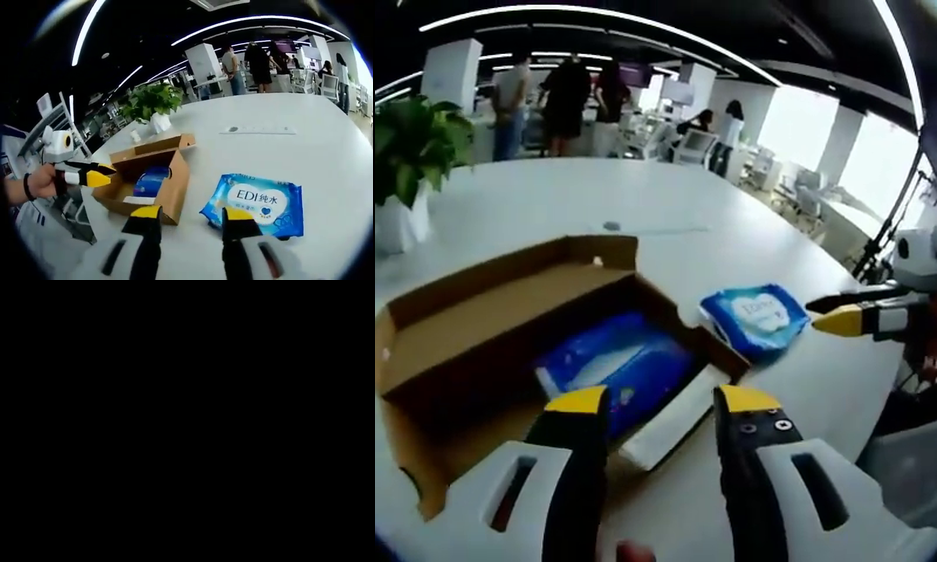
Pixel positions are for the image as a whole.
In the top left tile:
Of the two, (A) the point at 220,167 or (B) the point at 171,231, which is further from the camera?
(A) the point at 220,167

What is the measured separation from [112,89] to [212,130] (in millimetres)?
6636

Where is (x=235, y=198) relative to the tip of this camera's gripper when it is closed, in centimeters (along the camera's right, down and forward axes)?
(6.5, 3.0, 6.8)

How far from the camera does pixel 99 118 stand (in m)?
4.57

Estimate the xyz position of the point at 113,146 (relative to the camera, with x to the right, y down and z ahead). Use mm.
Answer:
(-719, -34, 974)

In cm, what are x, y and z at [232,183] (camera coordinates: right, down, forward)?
(7.9, 6.3, 22.5)

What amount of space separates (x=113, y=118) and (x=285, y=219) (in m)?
6.03

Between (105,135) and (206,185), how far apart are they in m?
5.33

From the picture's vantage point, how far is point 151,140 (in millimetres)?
697

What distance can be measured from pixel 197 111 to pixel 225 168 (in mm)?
617

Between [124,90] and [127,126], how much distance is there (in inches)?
210.13

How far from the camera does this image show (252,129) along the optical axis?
418 millimetres

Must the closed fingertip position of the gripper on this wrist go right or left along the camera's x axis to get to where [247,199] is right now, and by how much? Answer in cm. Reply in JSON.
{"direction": "right", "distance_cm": 8.4}

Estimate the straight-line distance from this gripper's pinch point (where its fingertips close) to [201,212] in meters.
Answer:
0.08

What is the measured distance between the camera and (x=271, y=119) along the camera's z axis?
0.43 metres

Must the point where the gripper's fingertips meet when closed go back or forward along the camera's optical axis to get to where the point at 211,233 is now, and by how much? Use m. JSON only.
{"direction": "forward", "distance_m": 0.062}

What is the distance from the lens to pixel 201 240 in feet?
0.60

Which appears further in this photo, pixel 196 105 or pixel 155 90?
pixel 196 105

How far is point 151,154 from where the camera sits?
334mm

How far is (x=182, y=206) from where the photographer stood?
10.40 inches

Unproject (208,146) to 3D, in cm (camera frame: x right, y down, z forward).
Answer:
(5.9, -1.5, 43.6)

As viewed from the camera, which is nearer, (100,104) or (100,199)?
(100,199)

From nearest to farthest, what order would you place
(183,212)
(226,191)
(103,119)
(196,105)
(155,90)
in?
(226,191)
(183,212)
(155,90)
(196,105)
(103,119)

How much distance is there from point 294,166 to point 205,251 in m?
0.28

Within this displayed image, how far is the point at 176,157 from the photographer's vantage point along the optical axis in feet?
0.93

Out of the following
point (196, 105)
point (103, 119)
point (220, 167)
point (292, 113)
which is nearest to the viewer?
point (220, 167)

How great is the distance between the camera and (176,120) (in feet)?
2.71
